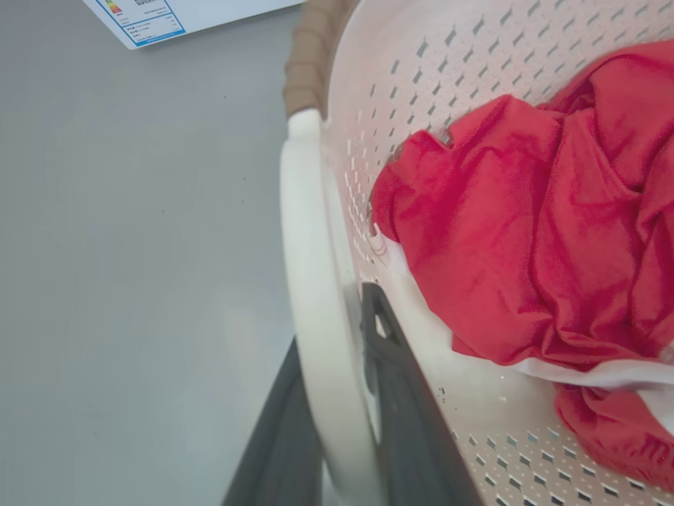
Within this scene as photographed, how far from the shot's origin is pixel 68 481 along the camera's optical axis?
0.241 meters

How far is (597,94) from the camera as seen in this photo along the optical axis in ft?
0.561

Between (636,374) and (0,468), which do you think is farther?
(0,468)

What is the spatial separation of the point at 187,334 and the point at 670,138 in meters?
0.297

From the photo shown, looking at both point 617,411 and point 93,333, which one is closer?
point 617,411

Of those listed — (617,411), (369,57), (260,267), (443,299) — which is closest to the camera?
(369,57)

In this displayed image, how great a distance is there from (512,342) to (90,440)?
0.285m

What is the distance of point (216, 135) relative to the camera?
24.4cm

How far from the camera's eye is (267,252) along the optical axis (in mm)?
238

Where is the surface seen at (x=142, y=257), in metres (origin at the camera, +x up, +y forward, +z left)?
(-0.003, 0.244, 0.136)

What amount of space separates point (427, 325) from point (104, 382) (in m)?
0.223

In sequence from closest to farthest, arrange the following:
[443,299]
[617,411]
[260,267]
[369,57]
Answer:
[369,57]
[617,411]
[443,299]
[260,267]

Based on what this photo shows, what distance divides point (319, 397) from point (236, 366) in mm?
190

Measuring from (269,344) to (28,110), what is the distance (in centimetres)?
25.2

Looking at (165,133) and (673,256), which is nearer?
(673,256)

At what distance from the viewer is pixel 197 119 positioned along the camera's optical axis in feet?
0.805

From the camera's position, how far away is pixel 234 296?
23.9cm

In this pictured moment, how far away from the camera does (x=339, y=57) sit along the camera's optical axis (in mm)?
97

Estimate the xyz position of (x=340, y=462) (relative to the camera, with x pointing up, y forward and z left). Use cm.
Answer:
(-3.9, 6.5, -0.1)

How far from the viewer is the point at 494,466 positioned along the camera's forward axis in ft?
0.567

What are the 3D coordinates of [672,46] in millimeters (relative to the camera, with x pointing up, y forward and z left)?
(106, 156, -171)

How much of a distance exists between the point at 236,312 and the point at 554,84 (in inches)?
9.54

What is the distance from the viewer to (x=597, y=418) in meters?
0.150
